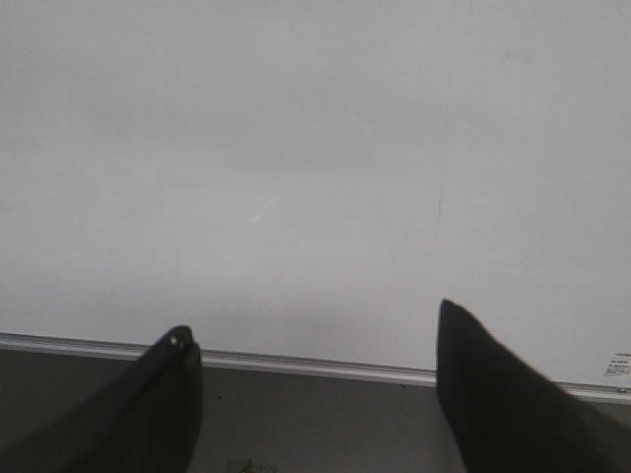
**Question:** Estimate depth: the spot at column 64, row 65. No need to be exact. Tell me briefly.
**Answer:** Around 11 inches.

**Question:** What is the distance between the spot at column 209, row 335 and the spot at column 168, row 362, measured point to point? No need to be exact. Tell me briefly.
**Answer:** Approximately 12 inches.

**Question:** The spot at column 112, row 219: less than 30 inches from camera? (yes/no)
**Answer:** Yes.

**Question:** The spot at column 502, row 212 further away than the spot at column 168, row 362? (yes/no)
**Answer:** Yes.

